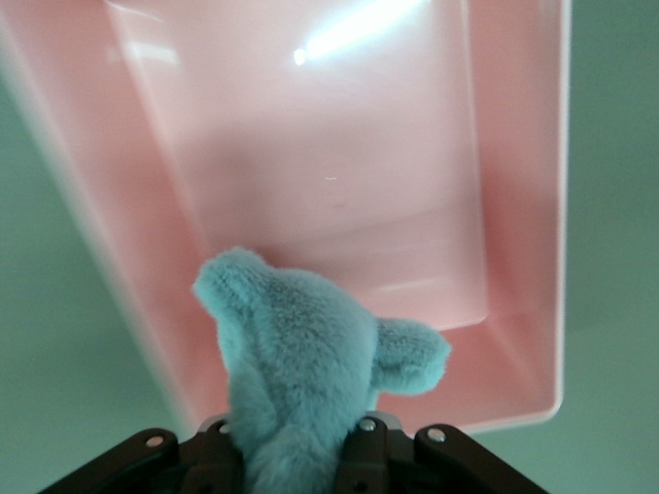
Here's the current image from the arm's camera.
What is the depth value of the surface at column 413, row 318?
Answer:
I'd estimate 33.8 centimetres.
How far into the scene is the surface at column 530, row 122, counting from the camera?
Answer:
Somewhere near 20.4 centimetres.
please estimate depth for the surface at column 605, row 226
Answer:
Approximately 30.6 centimetres.
